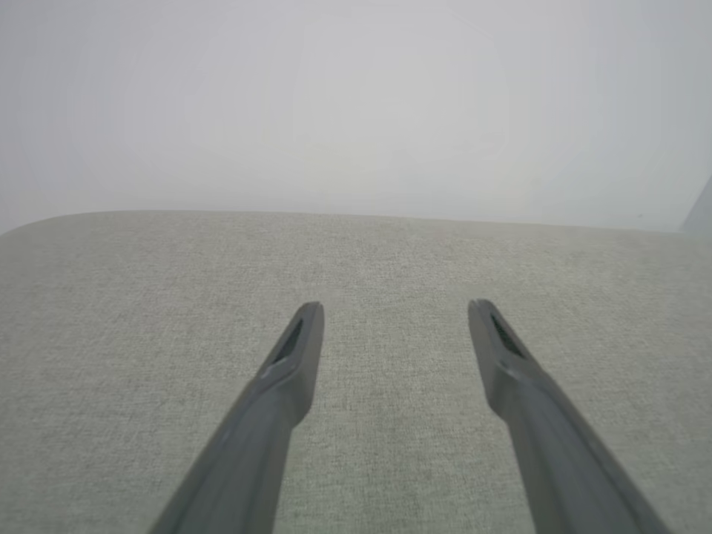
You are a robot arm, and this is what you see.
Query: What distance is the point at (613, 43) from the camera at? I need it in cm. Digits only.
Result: 47.7
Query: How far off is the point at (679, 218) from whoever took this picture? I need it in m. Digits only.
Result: 0.663
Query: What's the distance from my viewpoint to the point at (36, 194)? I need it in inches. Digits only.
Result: 22.5
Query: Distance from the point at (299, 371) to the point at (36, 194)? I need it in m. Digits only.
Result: 0.683
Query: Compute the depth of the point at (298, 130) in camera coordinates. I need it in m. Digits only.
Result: 0.537
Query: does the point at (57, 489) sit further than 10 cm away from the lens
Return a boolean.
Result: true
